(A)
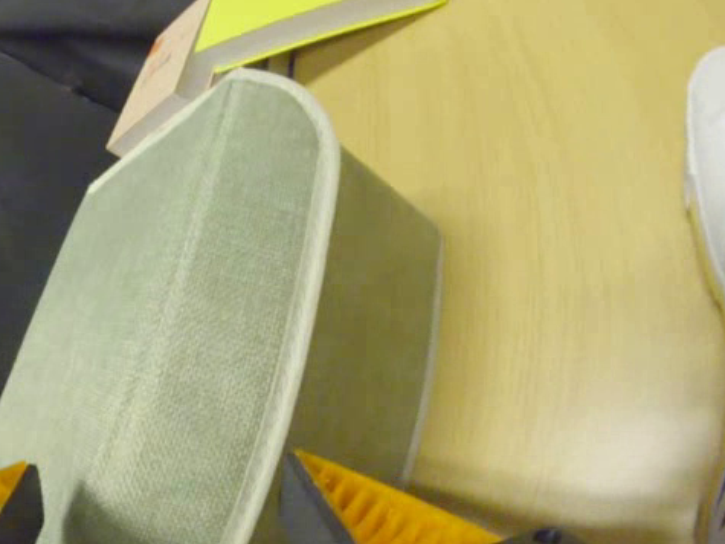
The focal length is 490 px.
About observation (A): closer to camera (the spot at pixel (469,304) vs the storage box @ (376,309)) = the storage box @ (376,309)
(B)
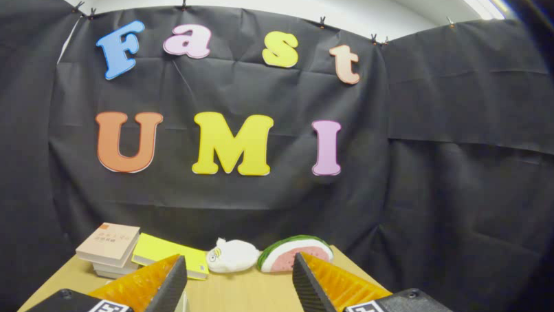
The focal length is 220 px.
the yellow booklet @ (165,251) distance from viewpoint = 603 mm
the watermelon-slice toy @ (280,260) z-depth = 698 mm
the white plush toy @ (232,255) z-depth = 667 mm
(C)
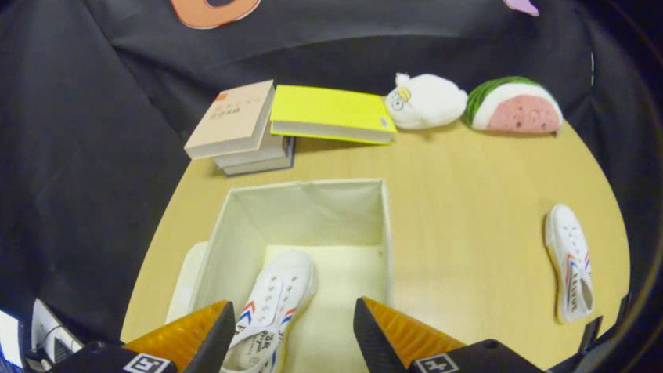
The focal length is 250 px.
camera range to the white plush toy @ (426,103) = 494 mm
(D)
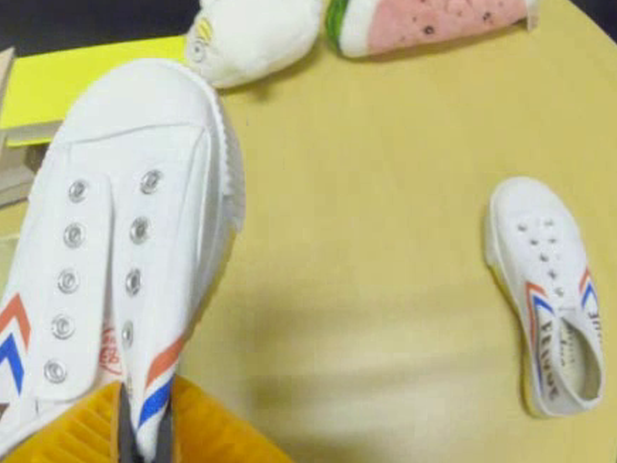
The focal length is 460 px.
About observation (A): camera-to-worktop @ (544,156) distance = 289 mm
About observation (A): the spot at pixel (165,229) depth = 165 mm
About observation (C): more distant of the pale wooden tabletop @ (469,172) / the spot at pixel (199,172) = the spot at pixel (199,172)
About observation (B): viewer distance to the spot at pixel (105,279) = 424 mm
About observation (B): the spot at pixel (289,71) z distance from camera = 1007 mm
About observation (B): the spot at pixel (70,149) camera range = 665 mm
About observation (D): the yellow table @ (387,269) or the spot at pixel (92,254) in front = the spot at pixel (92,254)
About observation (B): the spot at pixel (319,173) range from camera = 1058 mm
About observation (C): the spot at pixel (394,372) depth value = 69 mm
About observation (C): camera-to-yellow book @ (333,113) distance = 511 mm
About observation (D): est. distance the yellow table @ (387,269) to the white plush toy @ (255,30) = 345 mm
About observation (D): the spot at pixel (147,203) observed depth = 135 mm
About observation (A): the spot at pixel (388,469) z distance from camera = 223 mm
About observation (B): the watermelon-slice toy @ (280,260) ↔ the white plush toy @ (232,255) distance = 171 mm
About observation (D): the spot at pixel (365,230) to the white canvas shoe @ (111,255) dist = 337 mm
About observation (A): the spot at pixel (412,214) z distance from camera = 267 mm
